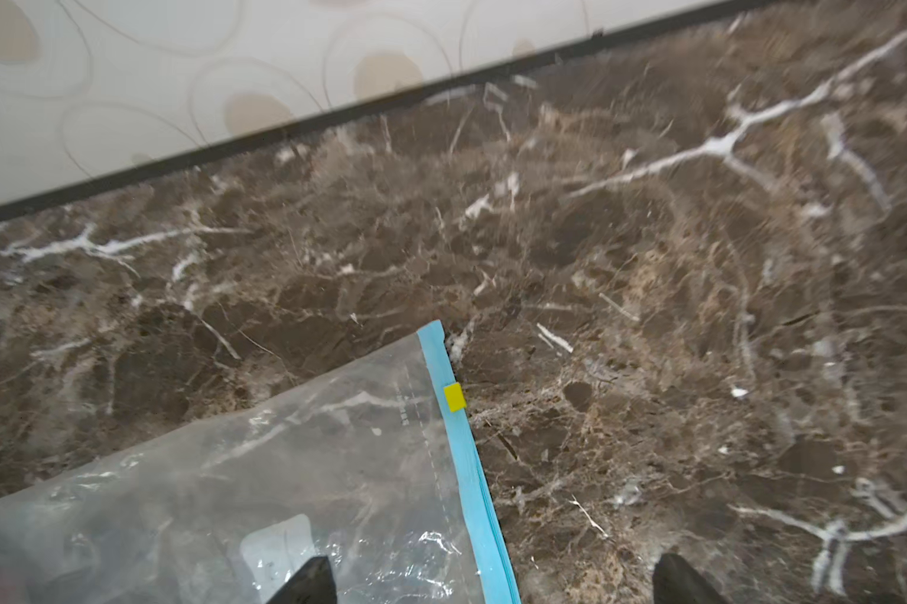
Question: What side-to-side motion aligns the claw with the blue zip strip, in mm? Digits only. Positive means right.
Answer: 1

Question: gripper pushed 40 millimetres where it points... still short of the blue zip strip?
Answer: Yes.

